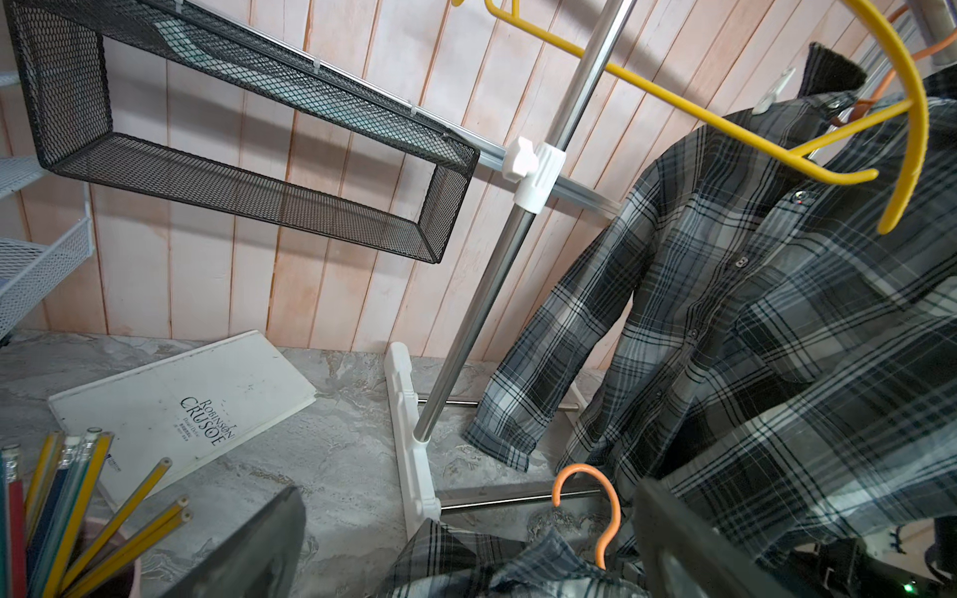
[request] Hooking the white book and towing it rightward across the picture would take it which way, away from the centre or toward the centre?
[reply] Toward the centre.
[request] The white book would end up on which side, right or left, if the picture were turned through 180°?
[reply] Right.
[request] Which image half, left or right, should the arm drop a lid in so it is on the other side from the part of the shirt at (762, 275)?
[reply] Left.
